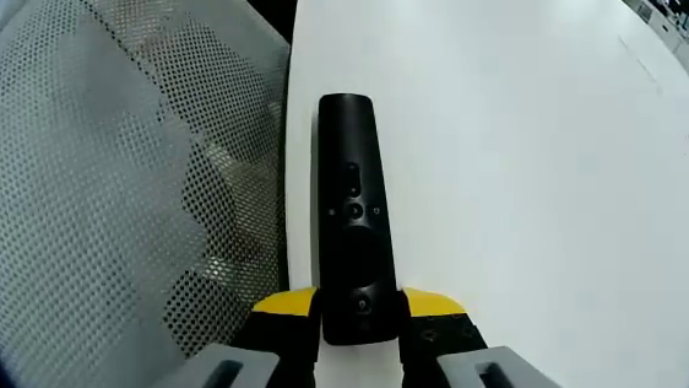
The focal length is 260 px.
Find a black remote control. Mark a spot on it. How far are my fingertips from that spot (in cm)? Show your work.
Where the fingertips would meet: pixel (381, 278), depth ≈ 12.8 cm
Black remote control: pixel (359, 298), depth ≈ 12.2 cm
Forward = object depth - fingertip depth = 12.2 - 12.8 = -0.6 cm
Right of the fingertips ≈ -1.1 cm
Down from the fingertips ≈ 1.0 cm
Straight-line distance = √(forward² + right² + down²) = √((-0.6)² + (-1.1)² + 1.0²) = 1.6 cm
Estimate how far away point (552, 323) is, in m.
0.107
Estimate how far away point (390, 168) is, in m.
0.168
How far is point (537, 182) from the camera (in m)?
0.151
